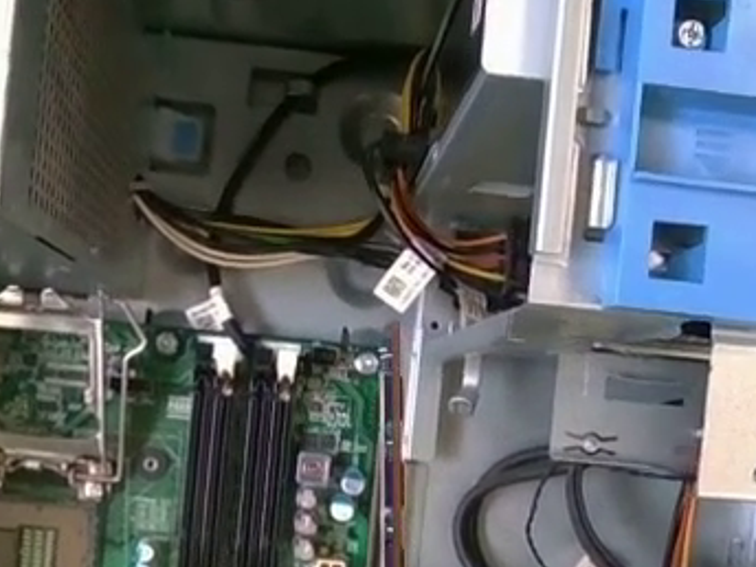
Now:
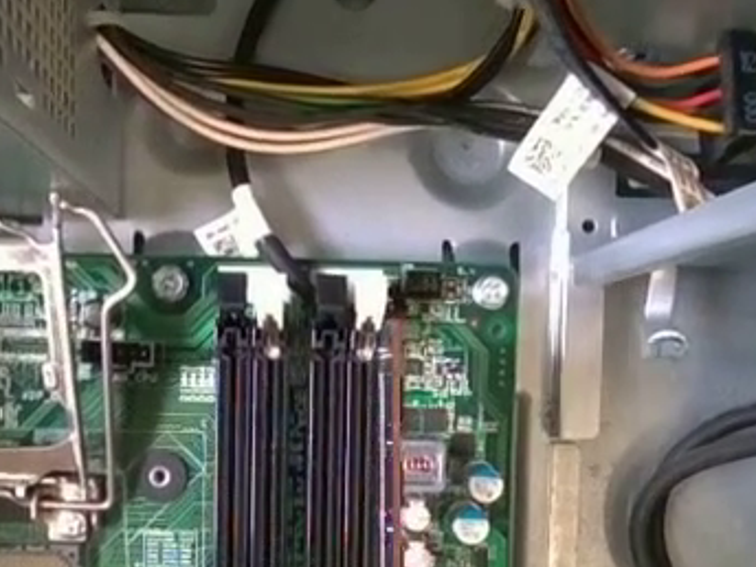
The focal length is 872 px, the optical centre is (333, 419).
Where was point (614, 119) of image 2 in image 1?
[433, 272]
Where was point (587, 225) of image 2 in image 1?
[434, 324]
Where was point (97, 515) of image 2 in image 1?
[110, 485]
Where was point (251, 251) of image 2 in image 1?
[219, 327]
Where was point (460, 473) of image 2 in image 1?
[339, 476]
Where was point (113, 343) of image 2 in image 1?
[128, 379]
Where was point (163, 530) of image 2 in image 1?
[150, 498]
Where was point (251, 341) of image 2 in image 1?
[214, 384]
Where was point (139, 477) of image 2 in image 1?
[138, 464]
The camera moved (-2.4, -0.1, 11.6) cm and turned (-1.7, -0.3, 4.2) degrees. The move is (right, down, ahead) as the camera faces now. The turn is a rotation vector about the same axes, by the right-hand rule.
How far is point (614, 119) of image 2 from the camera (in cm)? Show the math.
In image 1: (433, 272)
Lens distortion: small
With the camera's turn undone = (433, 272) rotated by (1.7, 0.3, -4.2) degrees = (426, 238)
Shift in x = 426 - 614 = -188 px
Pixels from centre = 426 - 333 = 93 px
Depth = (focal length · move right - pixels from centre · move ahead) / shift = (872 · (-2.4) - 93 · 11.6) / (-188) = (-2092.8 - 1078.8) / (-188) = -3171.6 / (-188) = 16.9 cm
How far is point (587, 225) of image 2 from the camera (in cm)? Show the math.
In image 1: (434, 324)
Lens distortion: small
With the camera's turn undone = (434, 324) rotated by (1.7, 0.3, -4.2) degrees = (431, 290)
Shift in x = 431 - 587 = -156 px
Pixels from centre = 431 - 333 = 98 px
Depth = (focal length · move right - pixels from centre · move ahead) / shift = (872 · (-2.4) - 98 · 11.6) / (-156) = (-2092.8 - 1136.8) / (-156) = -3229.6 / (-156) = 20.7 cm
